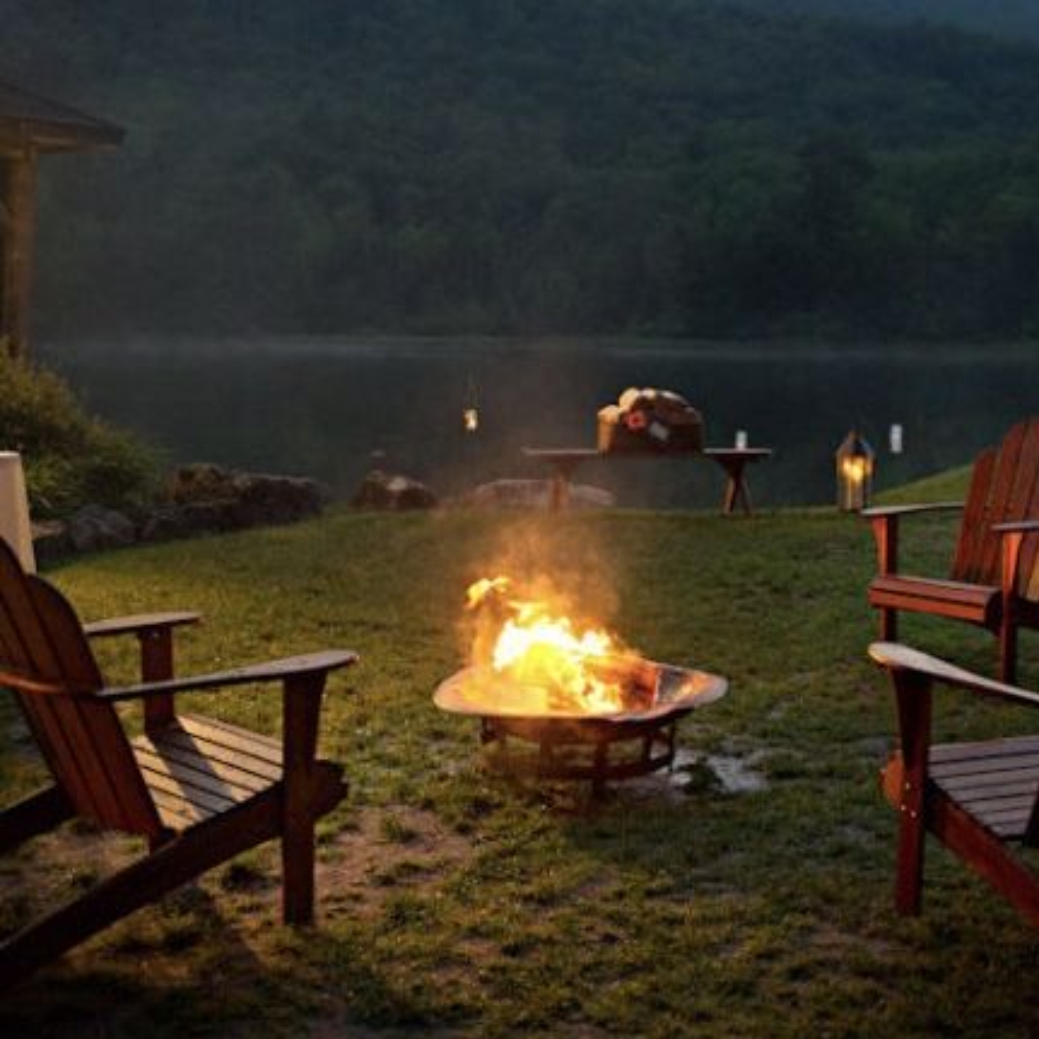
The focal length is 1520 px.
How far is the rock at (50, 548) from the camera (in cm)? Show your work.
Edge pixels: (52, 519), (52, 567)
Real size ≈ 30.0 cm
Apparent size = 567 - 519 = 48 px
Depth = focal length * real size / apparent size = 1520 * 30.0 / 48 = 950.0 cm
